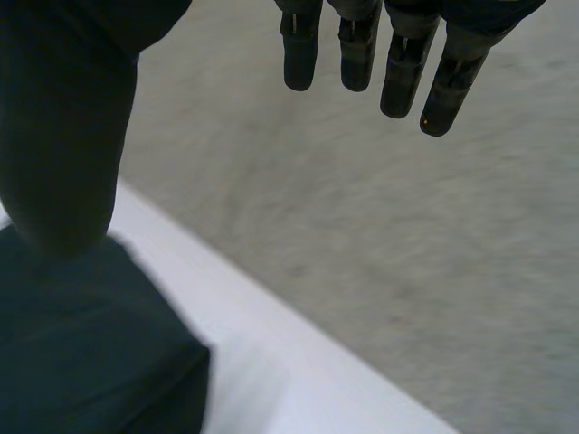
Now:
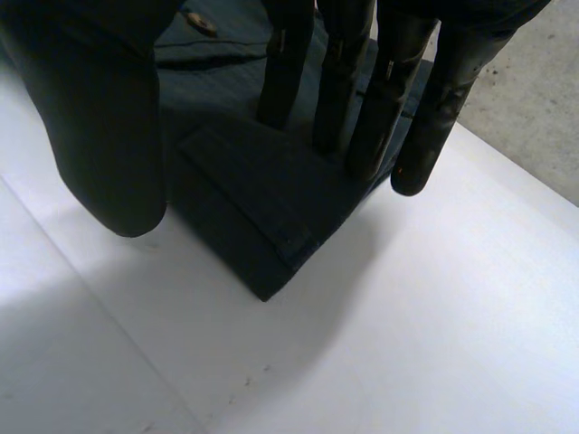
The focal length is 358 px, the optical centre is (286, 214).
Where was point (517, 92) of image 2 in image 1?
[314, 282]
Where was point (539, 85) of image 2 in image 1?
[326, 279]
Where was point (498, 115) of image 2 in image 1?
[305, 297]
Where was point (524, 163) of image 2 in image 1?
[326, 330]
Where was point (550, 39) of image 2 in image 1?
[327, 252]
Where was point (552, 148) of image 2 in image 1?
[340, 320]
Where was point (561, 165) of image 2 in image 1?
[347, 332]
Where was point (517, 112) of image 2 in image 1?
[316, 295]
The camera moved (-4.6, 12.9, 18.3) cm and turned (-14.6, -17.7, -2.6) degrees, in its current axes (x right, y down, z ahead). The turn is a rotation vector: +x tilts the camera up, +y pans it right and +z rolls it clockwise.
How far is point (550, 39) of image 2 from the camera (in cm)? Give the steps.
Match in image 1: (327, 252)
Lens distortion: small
Without the rotation = (327, 252) rotated by (14.6, 17.7, 2.6) degrees = (448, 164)
Shift in y = 164 - 39 = 125 px
Pixels from centre = 164 - 214 = -50 px
Depth = (focal length * move down - pixels from centre * move ahead) / shift = (358 * 12.9 - (-50) * 18.3) / 125 = (4618.2 - (-915)) / 125 = 5533.2 / 125 = 44.3 cm
